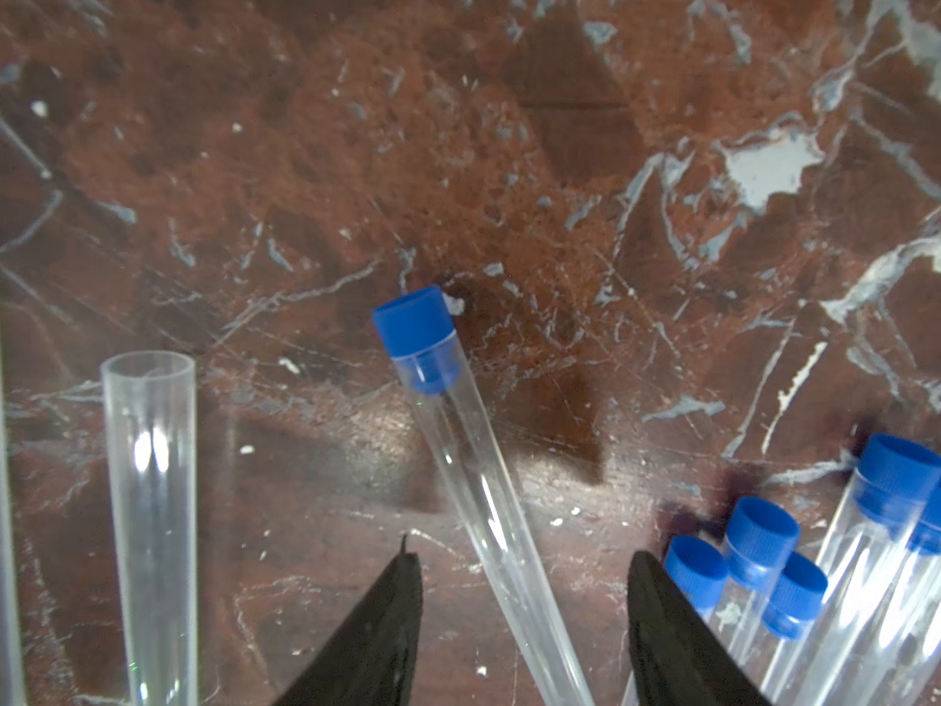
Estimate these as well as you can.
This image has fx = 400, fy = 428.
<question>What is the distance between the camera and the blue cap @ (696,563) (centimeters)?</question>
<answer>10.9 cm</answer>
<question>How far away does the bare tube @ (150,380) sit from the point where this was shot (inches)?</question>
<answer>3.7 in</answer>
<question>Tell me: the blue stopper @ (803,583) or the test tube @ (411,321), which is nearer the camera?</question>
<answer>the test tube</answer>
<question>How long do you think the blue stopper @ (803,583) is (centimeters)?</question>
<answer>2.2 cm</answer>
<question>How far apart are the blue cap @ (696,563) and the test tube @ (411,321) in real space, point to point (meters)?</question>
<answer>0.096 m</answer>
